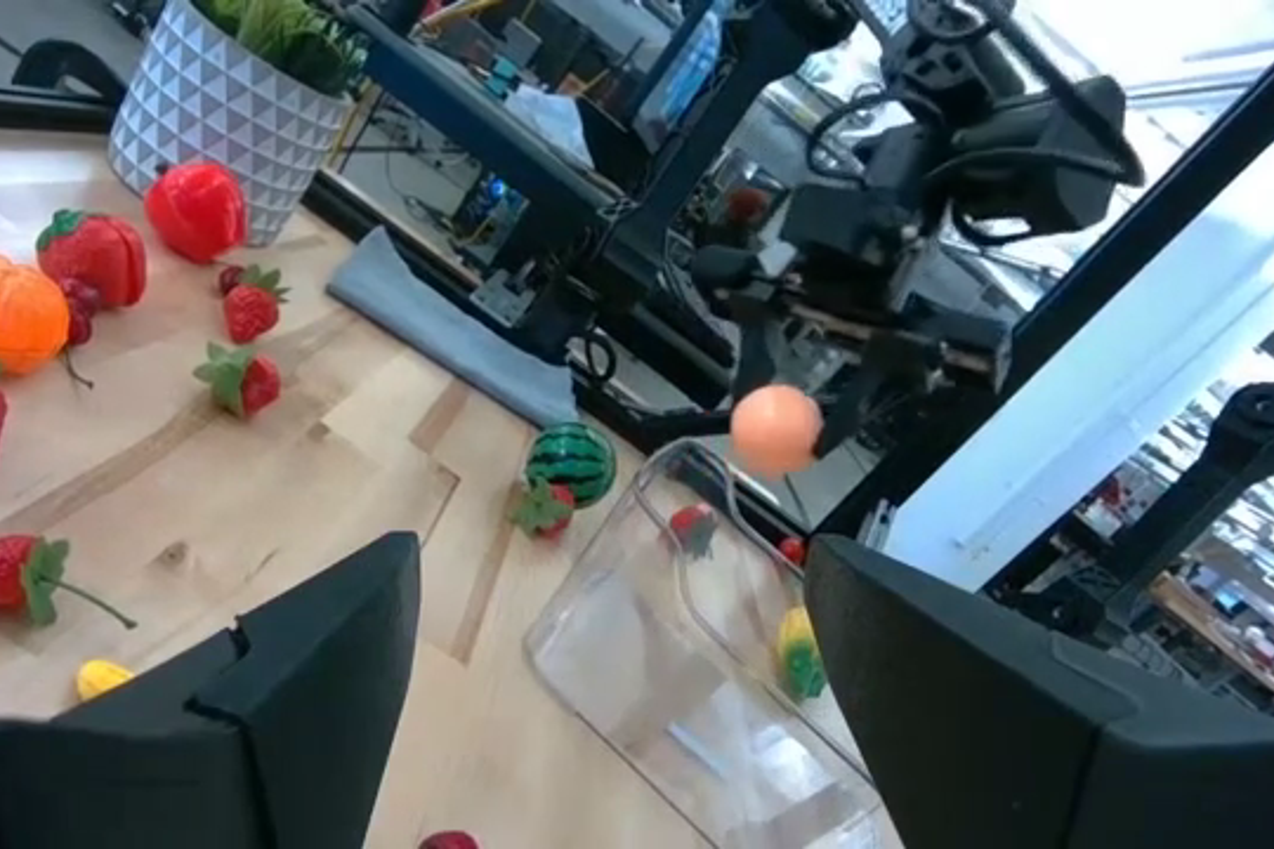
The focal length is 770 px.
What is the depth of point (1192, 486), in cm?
71.8
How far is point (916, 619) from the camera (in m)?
0.080
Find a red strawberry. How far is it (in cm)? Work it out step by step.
Location: (239, 373)
Edge pixels: (207, 361), (275, 400)
Apparent span = √((275 - 207)² + (400 - 361)²) = 78 px
Actual span ≈ 3.3 cm
Distance from the camera = focal length × actual span / apparent span = 770 × 3.3 / 78 = 32.6 cm
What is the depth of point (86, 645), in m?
0.212
